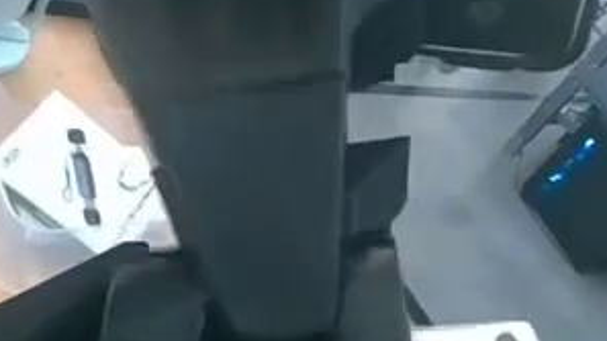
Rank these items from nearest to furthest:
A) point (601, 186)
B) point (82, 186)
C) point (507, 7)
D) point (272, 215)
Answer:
point (272, 215)
point (507, 7)
point (82, 186)
point (601, 186)

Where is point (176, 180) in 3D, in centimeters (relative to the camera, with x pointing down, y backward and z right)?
(0.1, -8.6, -1.6)

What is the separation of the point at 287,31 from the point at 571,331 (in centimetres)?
271.9

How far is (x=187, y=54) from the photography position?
0.088 metres

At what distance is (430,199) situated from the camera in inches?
106.32

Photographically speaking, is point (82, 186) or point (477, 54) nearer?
point (477, 54)

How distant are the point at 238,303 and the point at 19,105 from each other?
54.4 centimetres

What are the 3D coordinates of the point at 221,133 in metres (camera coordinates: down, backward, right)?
(-0.005, -0.085, -0.011)

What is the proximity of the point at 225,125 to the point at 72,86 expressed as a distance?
584 mm

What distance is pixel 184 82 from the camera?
8.7 centimetres

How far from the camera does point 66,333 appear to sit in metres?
0.084

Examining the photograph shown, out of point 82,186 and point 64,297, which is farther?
point 82,186

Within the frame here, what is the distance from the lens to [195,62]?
88mm

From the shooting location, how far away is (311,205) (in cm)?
8.4

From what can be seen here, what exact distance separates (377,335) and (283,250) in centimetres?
1.6

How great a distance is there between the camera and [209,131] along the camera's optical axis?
86 mm

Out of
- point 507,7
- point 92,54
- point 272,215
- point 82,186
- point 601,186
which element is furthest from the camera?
point 601,186

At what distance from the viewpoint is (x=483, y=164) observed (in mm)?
3290

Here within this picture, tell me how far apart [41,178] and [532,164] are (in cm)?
313.2

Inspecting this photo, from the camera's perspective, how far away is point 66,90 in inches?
24.29

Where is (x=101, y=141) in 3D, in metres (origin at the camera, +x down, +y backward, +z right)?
(-0.022, -0.505, -0.154)

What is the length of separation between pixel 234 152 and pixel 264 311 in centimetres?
2.1

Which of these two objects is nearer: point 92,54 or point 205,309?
point 205,309
